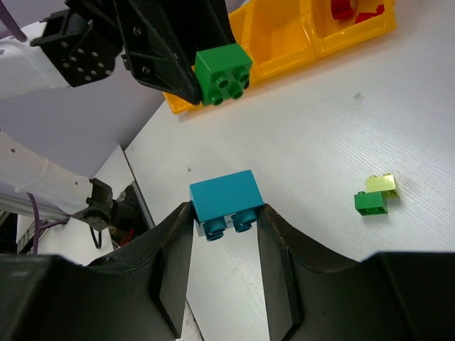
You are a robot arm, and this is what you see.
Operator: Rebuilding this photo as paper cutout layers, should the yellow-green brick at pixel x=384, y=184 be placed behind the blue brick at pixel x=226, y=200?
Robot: Yes
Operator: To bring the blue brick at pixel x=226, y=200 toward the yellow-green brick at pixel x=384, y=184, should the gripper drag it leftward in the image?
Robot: No
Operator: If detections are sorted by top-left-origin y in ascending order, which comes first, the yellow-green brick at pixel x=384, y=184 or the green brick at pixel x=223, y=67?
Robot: The green brick
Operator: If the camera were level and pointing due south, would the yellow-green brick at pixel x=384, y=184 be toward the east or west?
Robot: West
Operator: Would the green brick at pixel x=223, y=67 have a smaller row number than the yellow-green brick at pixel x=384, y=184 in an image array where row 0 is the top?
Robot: Yes
